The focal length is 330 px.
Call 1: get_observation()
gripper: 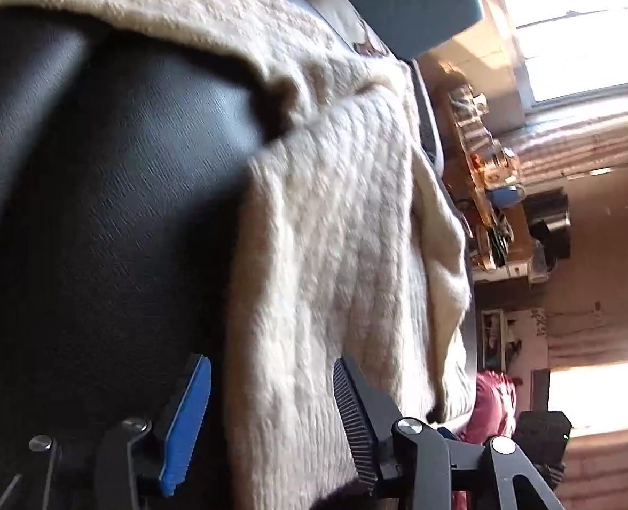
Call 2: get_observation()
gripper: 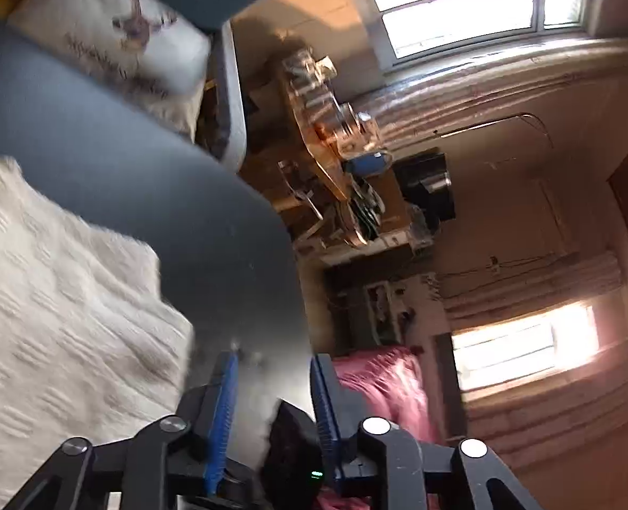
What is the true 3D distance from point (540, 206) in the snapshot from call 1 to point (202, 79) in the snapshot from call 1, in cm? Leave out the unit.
273.8
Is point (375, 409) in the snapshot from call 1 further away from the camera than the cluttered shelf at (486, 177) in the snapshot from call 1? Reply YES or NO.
NO
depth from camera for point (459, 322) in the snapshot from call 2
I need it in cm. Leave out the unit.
267.7
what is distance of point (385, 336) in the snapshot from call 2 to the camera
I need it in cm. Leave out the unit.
268.8
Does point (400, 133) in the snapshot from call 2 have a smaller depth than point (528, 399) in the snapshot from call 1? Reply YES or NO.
YES
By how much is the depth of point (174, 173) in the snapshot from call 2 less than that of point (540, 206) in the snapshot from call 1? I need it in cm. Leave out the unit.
174.5
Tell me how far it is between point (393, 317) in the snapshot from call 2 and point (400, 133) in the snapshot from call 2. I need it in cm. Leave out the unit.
161.2
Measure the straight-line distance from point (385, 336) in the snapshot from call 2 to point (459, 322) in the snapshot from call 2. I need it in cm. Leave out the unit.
70.0
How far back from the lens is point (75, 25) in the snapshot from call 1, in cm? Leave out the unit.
11.5
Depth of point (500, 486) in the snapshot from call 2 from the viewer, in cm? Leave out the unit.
5.7
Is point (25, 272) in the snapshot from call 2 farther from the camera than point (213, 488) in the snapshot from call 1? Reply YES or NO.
YES
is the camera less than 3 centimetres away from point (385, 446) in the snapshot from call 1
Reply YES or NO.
NO
